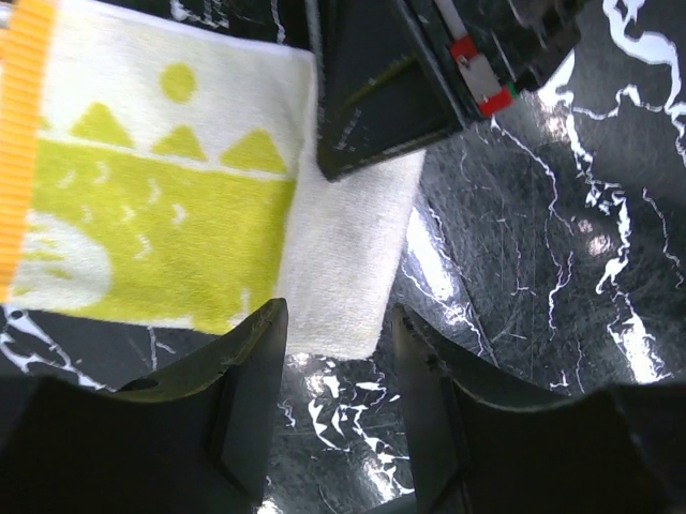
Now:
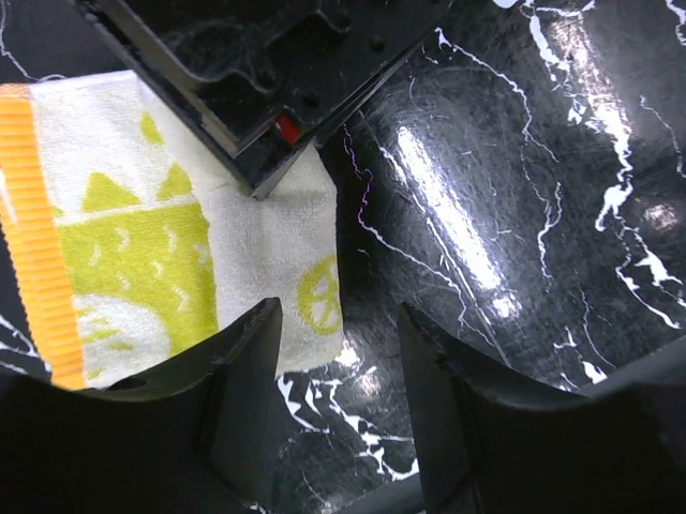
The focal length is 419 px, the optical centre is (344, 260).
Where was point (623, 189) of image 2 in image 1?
[620, 261]
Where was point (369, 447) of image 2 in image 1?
[383, 465]
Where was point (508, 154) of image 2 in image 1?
[535, 225]
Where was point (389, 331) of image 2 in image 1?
hidden
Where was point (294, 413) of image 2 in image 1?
[319, 433]
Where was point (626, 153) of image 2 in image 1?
[627, 233]
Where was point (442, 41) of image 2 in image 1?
[493, 125]
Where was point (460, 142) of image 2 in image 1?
[497, 211]
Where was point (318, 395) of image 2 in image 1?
[344, 418]
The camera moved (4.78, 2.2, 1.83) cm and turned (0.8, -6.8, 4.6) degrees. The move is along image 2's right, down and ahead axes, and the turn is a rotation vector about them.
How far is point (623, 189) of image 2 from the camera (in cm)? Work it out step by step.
Same point in image 1: (620, 261)
Lens distortion: small
Without the rotation = (620, 261) rotated by (-0.8, 6.8, -4.6) degrees = (697, 241)
Shift in x = 697 - 623 = 74 px
Pixels from centre = 697 - 344 = 353 px
Depth = (focal length × move right - pixels from centre × move ahead) / shift = (419 × 4.78 - 353 × 1.83) / 74 = (2002.82 - 645.99) / 74 = 1356.83 / 74 = 18.3 cm
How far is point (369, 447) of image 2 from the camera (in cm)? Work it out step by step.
Same point in image 1: (383, 465)
Lens distortion: small
Without the rotation = (383, 465) rotated by (-0.8, 6.8, -4.6) degrees = (452, 471)
Shift in x = 452 - 369 = 83 px
Pixels from centre = 452 - 344 = 108 px
Depth = (focal length × move right - pixels from centre × move ahead) / shift = (419 × 4.78 - 108 × 1.83) / 83 = (2002.82 - 197.64) / 83 = 1805.18 / 83 = 21.7 cm
